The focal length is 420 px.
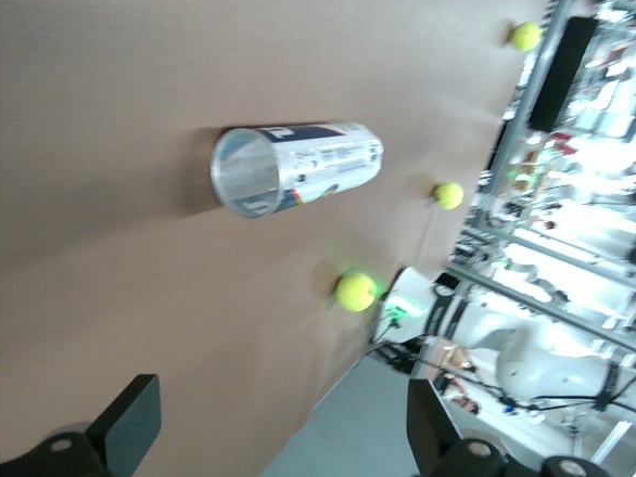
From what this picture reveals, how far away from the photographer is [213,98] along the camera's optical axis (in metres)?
0.336

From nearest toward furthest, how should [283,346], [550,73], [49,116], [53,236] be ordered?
[49,116] → [53,236] → [283,346] → [550,73]

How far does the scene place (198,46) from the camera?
305 millimetres

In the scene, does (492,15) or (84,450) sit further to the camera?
(492,15)

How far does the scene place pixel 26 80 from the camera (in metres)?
0.220

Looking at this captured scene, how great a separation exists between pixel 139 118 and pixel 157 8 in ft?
0.233

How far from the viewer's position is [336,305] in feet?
2.552

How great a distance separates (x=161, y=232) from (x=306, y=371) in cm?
51.3

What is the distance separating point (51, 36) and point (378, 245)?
689 mm

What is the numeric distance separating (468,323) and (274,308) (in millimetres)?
602

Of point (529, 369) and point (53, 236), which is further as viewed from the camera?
point (529, 369)

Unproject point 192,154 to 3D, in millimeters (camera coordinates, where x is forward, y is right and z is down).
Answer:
(341, -102, -68)

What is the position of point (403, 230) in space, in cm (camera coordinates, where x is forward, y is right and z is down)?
(96.1, 19.3, -1.8)

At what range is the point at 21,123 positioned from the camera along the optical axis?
0.226 meters

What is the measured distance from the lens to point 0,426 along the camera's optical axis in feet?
0.939

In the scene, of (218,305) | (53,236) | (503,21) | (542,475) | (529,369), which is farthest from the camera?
(503,21)

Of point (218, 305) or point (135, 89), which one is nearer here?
point (135, 89)

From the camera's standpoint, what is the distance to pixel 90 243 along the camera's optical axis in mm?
291

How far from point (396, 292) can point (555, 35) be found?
1.493m

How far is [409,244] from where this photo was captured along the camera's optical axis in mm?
1063

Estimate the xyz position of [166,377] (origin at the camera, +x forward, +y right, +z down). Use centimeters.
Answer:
(42.6, -15.5, 14.3)

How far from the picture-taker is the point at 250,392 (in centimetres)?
61.2

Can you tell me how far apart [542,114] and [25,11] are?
2.154 m
